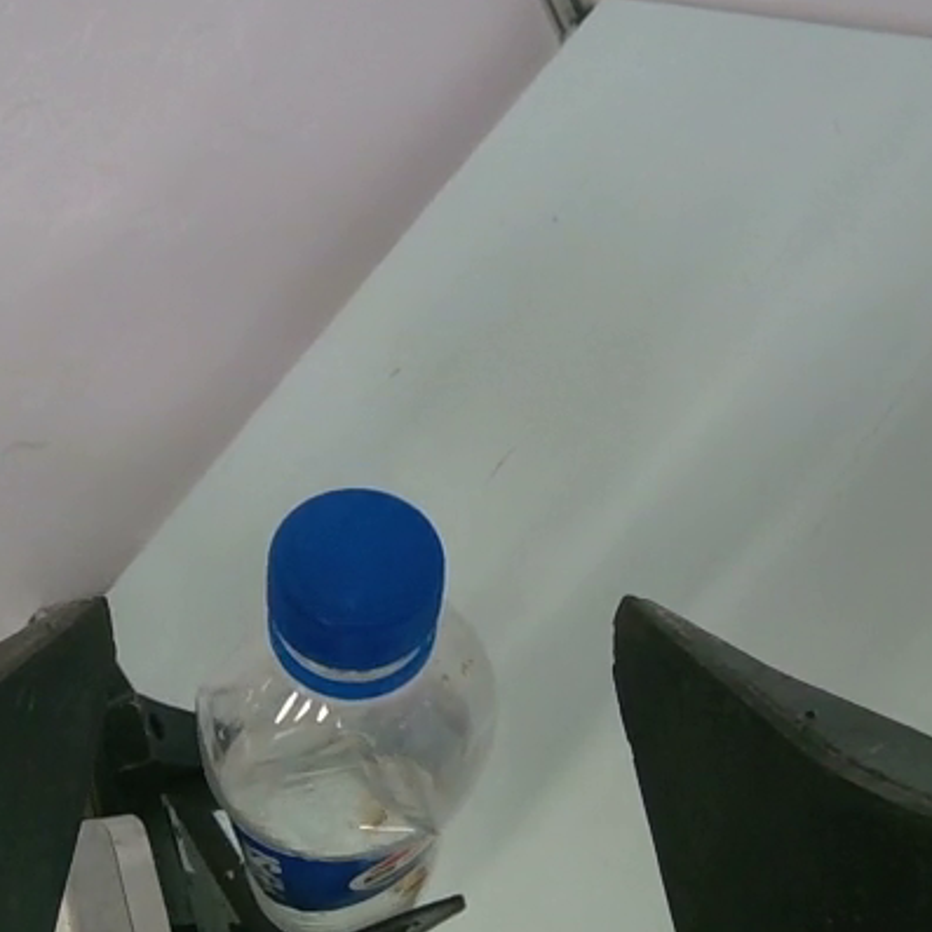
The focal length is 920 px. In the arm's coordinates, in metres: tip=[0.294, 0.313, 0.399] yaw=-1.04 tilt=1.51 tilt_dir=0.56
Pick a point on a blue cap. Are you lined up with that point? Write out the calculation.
Blue cap: pixel (353, 557)
Going straight down, the gripper lands at: (379, 633)
Gap right in the picture ≈ -0.003 m
Gap up in the picture ≈ 0.013 m
Picture right, in the arm's axes = (cos(yaw), sin(yaw)) = (cos(-1.04), sin(-1.04)) = (0.506, -0.862)
Picture up, in the arm's axes = (-sin(yaw), cos(yaw)) = (0.862, 0.506)
Move = gap right · picture right + gap up · picture up = -0.003 · (0.506, -0.862) + 0.013 · (0.862, 0.506) = (0.010, 0.009) m
Target = tip + move = (0.294, 0.313) + (0.010, 0.009) = (0.304, 0.322) m
Distance to move = √(0.010² + 0.009²) = 0.013 m
Lined up (within 0.02 m)? 0.013 < 0.02, so yes
